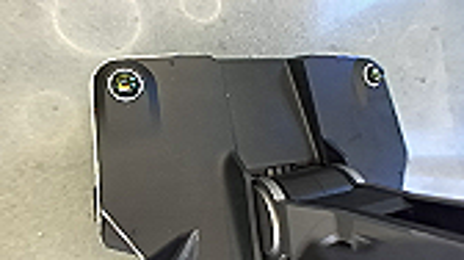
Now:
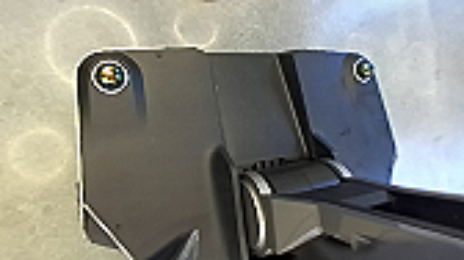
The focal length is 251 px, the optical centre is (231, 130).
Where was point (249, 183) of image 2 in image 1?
[263, 189]
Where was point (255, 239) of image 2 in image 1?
[269, 244]
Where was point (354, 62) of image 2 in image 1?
[365, 67]
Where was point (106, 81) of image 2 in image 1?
[122, 89]
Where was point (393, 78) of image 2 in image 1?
[402, 82]
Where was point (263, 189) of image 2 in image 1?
[277, 195]
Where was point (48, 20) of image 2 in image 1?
[63, 29]
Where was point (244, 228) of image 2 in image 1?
[258, 233]
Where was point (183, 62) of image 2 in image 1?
[196, 69]
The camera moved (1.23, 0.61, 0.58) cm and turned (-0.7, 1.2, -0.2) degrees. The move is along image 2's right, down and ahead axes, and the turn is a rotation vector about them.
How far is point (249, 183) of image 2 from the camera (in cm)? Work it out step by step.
Match in image 1: (263, 189)
Lens distortion: small
With the camera's turn undone = (263, 189) rotated by (0.7, -1.2, 0.2) degrees = (257, 186)
Parallax in x = 257 - 249 = 8 px, too small to triangulate
Estimated depth ~ 37.6 cm
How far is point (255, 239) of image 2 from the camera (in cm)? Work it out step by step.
Match in image 1: (269, 244)
Lens distortion: small
With the camera's turn undone = (269, 244) rotated by (0.7, -1.2, 0.2) degrees = (263, 240)
Parallax in x = 263 - 255 = 8 px, too small to triangulate
Estimated depth ~ 36.7 cm
